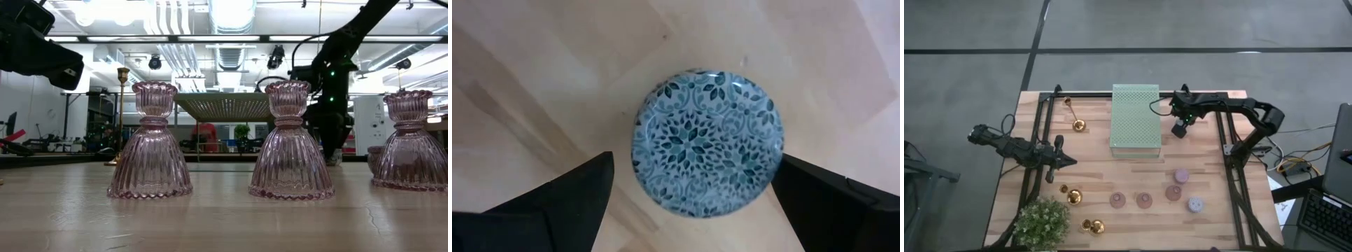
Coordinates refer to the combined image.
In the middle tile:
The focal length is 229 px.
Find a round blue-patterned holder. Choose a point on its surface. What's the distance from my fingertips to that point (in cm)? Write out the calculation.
Where the fingertips would meet: pixel (696, 163), depth ~ 10.9 cm
Round blue-patterned holder: pixel (705, 140), depth ~ 8.8 cm
Forward = object depth - fingertip depth = 8.8 - 10.9 = -2.1 cm
Right of the fingertips ~ 0.2 cm
Down from the fingertips ~ -1.2 cm
Distance = sqrt(forward**2 + right**2 + down**2) = sqrt((-2.1)**2 + 0.2**2 + (-1.2)**2) = 2.4 cm
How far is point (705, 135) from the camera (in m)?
0.088
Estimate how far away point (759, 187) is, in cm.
9.3
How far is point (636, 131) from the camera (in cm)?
8.7
